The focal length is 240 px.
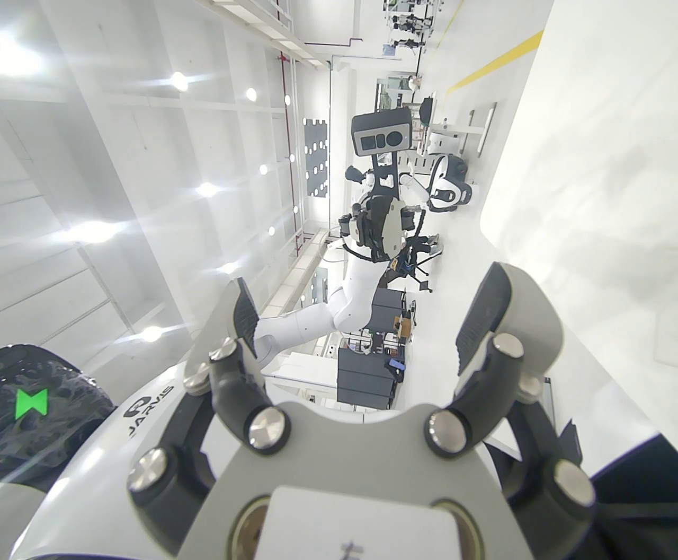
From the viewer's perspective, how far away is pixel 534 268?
0.41 metres

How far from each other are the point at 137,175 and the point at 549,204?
5509 millimetres

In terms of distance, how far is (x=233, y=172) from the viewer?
18.164ft

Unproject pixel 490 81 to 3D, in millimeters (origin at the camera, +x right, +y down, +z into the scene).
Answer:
(1347, -1850, 2422)

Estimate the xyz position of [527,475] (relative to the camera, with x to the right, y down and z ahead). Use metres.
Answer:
(0.043, 0.055, 0.061)

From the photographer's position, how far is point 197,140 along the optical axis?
183.34 inches

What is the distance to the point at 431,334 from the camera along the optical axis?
3.44 meters

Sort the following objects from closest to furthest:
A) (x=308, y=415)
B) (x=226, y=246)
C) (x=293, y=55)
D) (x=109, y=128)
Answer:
1. (x=308, y=415)
2. (x=109, y=128)
3. (x=226, y=246)
4. (x=293, y=55)

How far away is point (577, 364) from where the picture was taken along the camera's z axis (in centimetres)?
103.8

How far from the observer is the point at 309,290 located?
7.60 metres

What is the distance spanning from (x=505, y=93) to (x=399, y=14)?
5.77 metres

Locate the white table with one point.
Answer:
[582, 185]

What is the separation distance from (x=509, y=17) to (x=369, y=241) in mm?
3264

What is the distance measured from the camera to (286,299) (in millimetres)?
6979

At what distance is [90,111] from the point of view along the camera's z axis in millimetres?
3331

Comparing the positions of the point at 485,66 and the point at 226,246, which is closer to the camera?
the point at 485,66

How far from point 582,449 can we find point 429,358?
2.95 meters

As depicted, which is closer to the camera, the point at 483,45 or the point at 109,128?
the point at 483,45
